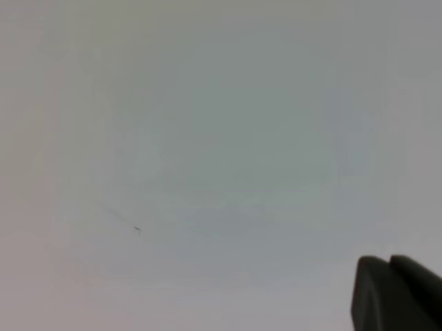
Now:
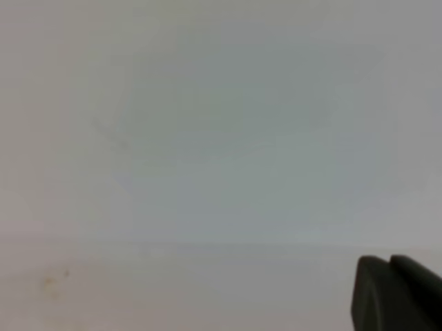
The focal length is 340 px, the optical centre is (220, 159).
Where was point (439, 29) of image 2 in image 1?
out of view
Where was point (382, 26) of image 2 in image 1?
out of view
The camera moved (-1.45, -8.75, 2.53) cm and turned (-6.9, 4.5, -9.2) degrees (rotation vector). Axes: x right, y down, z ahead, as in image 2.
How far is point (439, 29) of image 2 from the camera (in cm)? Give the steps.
In image 1: out of view, so can't triangulate
Estimated depth ≈ 39.1 cm
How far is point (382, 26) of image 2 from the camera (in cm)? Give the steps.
In image 1: out of view, so can't triangulate
Estimated depth ≈ 39.1 cm
